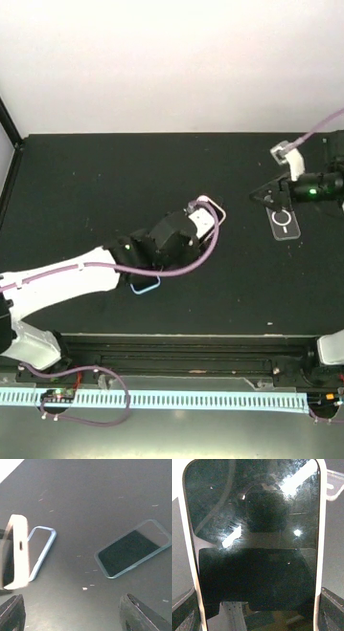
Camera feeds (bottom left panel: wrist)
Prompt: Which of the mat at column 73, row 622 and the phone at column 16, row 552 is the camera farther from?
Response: The mat.

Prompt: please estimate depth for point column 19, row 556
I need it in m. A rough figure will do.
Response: 0.16 m.

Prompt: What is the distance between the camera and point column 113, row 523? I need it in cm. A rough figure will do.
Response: 42 cm.

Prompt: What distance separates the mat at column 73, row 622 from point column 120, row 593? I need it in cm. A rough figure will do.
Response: 11 cm.

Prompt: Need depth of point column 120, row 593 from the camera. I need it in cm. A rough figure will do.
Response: 35 cm.

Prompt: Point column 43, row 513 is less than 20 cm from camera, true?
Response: No.

